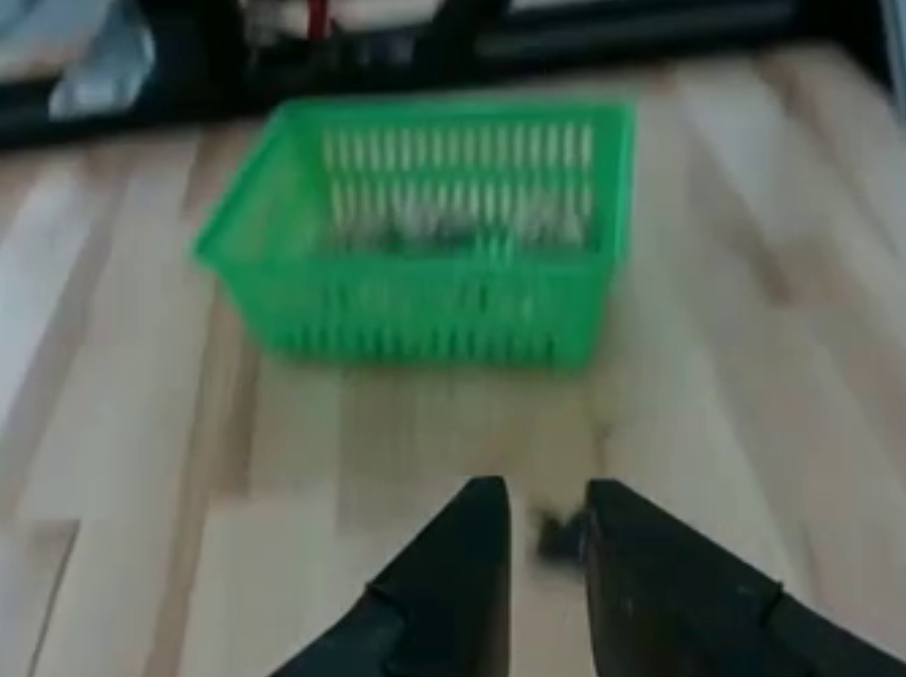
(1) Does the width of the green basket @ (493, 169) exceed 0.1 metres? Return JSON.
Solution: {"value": true}
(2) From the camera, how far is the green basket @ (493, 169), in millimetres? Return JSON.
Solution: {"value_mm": 380}
